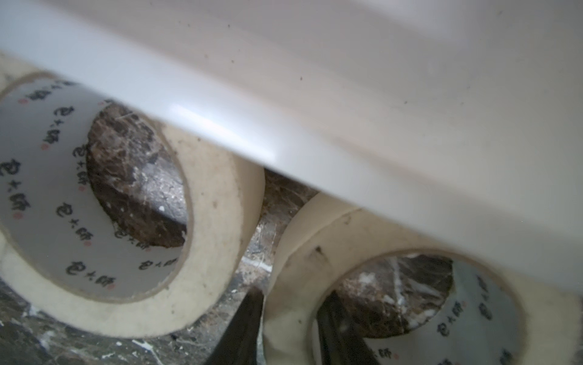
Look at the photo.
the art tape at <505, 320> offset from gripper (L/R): 3.2 inches right
